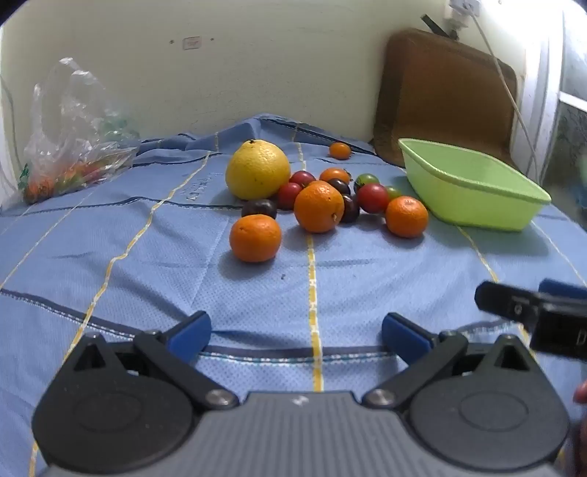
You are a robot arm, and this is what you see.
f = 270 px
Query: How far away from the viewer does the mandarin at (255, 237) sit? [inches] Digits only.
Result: 7.0
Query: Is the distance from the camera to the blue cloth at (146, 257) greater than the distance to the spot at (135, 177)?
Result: No.
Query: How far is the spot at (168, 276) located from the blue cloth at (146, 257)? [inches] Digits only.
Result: 1.5
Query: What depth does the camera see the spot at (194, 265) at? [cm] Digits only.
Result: 18.7
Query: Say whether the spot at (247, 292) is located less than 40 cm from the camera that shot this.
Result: Yes.
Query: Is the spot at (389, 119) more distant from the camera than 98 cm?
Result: No.
